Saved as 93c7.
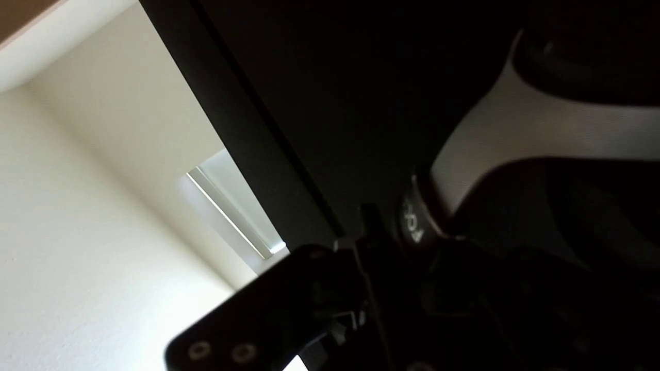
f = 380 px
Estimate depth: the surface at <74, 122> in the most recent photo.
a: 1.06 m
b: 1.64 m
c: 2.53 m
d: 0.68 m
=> c: 2.53 m
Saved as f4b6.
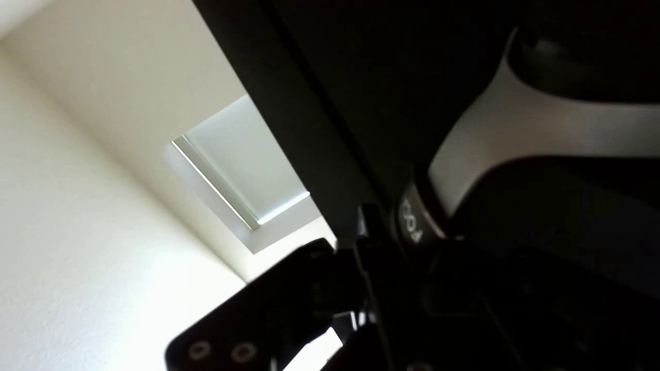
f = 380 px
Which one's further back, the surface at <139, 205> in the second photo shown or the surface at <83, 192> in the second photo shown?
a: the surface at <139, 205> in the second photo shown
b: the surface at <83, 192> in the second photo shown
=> a: the surface at <139, 205> in the second photo shown
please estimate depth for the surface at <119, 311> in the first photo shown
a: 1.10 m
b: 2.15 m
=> b: 2.15 m
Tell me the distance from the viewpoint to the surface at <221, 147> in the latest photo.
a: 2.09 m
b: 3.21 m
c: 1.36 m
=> b: 3.21 m
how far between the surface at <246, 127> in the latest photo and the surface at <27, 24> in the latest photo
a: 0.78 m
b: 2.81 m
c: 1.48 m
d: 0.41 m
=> c: 1.48 m
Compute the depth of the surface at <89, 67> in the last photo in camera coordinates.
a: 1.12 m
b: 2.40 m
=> b: 2.40 m
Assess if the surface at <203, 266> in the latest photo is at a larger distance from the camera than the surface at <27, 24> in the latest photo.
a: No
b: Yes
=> b: Yes
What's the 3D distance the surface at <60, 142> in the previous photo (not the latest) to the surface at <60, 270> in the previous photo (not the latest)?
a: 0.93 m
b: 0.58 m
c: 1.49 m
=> a: 0.93 m
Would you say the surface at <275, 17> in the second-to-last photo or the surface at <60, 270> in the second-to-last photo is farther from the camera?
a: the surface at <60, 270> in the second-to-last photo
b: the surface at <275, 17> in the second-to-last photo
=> a: the surface at <60, 270> in the second-to-last photo
